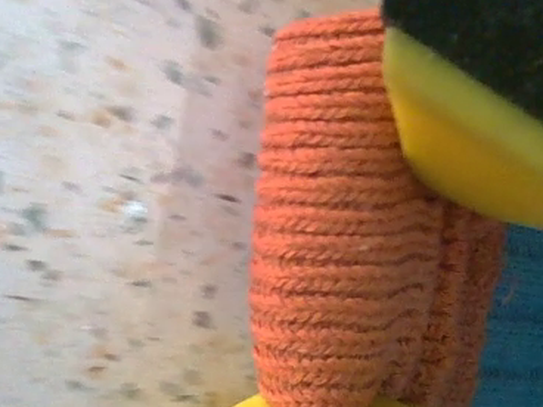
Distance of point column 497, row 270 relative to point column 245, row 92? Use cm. 5.3
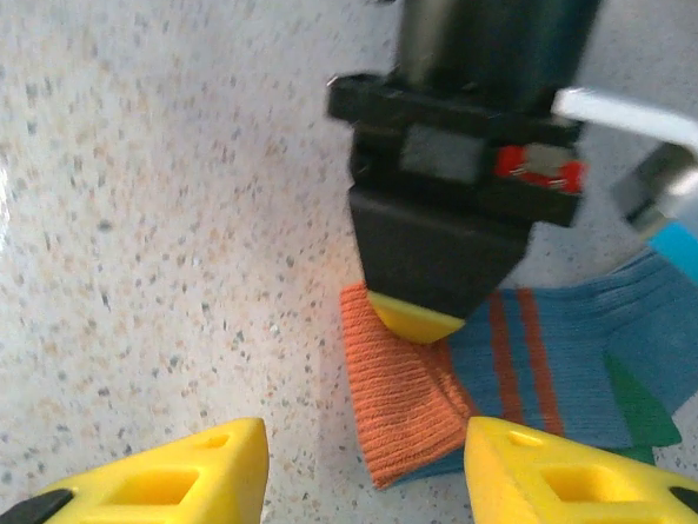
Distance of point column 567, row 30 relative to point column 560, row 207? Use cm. 4.9
